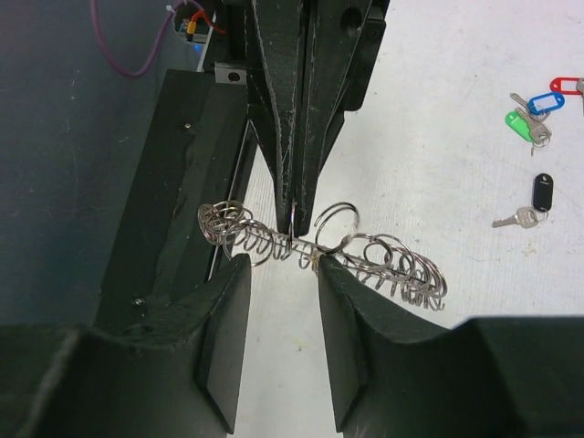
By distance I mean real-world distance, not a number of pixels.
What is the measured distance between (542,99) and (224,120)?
41.5cm

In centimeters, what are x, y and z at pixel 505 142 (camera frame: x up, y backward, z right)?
(9.5, -45.1, 27.2)

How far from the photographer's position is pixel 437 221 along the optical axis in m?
0.436

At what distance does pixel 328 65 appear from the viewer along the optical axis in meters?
0.131

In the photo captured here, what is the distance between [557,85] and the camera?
459 mm

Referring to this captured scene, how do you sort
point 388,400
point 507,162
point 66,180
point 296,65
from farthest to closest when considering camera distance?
point 66,180
point 507,162
point 296,65
point 388,400

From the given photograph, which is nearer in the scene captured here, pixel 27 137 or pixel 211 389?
pixel 211 389

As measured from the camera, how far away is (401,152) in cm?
46.1

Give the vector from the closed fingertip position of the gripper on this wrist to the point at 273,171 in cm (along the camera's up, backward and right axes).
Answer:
(4.0, -1.2, -0.5)

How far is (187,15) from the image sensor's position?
1.761 feet

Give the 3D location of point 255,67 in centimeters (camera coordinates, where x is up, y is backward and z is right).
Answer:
(6.8, -16.1, -1.5)

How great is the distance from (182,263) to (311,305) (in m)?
0.170

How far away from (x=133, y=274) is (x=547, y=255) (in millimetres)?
503

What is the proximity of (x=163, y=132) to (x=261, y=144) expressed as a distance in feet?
1.225

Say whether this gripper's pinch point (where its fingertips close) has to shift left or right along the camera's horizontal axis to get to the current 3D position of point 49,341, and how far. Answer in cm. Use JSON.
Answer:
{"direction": "left", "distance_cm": 1.9}

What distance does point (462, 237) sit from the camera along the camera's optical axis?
0.429m

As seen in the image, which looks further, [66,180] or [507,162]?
[66,180]

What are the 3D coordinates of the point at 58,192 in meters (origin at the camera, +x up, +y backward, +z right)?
(0.035, -0.498, -0.323)

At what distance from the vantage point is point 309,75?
0.132 meters

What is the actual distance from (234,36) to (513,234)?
40.0 cm

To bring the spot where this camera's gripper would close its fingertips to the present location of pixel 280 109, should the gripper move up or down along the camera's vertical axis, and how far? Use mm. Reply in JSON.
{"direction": "up", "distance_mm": 59}

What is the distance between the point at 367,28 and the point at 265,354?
1.195 ft

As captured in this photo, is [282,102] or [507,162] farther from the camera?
[507,162]

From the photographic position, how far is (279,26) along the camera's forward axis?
0.127m

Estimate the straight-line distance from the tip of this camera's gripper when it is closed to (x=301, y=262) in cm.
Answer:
29.4

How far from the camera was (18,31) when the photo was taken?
57.1 centimetres

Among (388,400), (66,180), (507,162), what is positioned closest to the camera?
(388,400)
